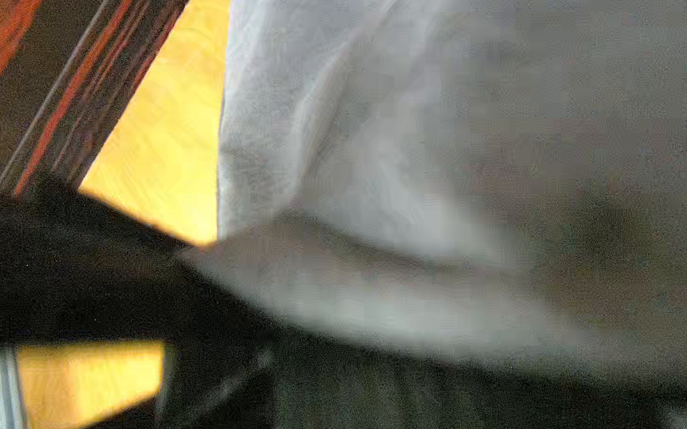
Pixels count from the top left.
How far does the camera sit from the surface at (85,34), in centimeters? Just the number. 33.1
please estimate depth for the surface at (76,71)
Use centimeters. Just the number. 33.9
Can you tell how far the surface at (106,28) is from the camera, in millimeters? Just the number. 336
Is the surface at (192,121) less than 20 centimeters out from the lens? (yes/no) No.
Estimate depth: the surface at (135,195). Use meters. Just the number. 0.274
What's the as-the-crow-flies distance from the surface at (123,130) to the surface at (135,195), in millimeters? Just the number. 87
